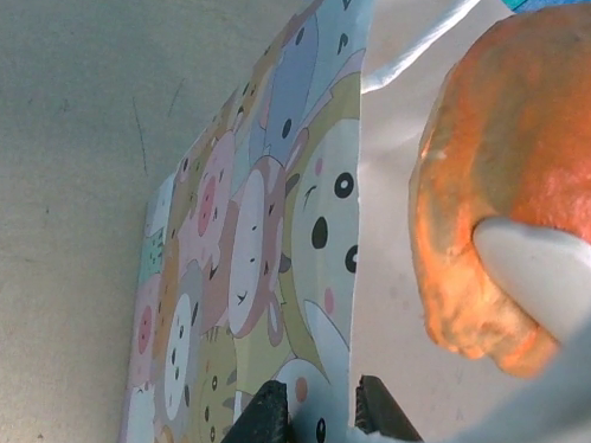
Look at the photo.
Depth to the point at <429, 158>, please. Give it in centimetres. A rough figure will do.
10 centimetres.
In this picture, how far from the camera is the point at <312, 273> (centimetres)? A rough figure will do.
11 centimetres.
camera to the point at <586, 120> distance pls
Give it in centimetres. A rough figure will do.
9 centimetres.
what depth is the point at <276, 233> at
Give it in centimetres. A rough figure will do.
13 centimetres.
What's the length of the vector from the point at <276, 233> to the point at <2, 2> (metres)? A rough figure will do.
0.33 metres.
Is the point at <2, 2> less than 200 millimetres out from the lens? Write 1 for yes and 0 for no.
0
